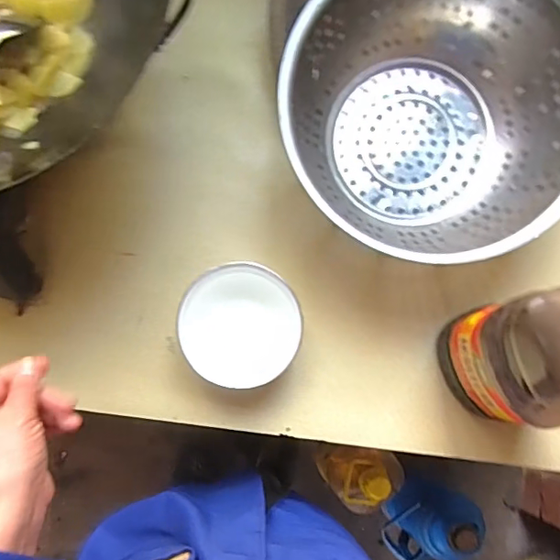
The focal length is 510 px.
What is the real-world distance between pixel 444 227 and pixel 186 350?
33.5cm

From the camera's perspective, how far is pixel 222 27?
695mm

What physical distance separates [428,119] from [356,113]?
8.4 centimetres

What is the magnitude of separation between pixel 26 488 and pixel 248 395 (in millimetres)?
317

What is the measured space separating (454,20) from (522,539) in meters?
1.178

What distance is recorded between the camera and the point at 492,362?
513mm

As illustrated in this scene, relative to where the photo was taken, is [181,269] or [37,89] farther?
[181,269]

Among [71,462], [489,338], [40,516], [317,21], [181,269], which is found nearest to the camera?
[40,516]

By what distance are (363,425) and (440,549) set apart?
21.72 inches

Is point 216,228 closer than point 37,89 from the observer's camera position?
No

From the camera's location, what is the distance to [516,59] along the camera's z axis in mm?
653

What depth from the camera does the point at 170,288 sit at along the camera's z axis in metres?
0.642

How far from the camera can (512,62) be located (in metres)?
0.656

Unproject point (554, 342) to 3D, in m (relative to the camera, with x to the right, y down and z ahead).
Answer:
(0.215, 0.055, 0.432)

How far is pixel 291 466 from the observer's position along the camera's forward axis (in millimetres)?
1266

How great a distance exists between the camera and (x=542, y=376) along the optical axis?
445 millimetres

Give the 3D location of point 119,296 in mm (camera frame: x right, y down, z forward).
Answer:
(-206, 25, 638)

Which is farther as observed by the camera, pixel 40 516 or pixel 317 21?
pixel 317 21

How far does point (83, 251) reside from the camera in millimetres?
643

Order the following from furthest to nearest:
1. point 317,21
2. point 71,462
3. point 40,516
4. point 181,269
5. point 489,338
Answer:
point 71,462 > point 181,269 > point 317,21 > point 489,338 > point 40,516

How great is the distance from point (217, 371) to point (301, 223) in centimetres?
21.2

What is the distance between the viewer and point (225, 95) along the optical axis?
2.216 feet

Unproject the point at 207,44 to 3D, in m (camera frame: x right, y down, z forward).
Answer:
(-0.096, -0.281, 0.688)
